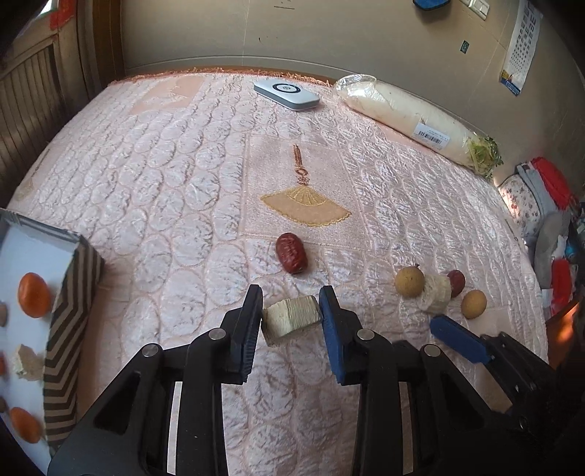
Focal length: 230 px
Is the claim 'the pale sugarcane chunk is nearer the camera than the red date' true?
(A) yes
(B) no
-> (A)
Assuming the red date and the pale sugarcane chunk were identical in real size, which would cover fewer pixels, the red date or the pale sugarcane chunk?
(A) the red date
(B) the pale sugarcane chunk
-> (A)
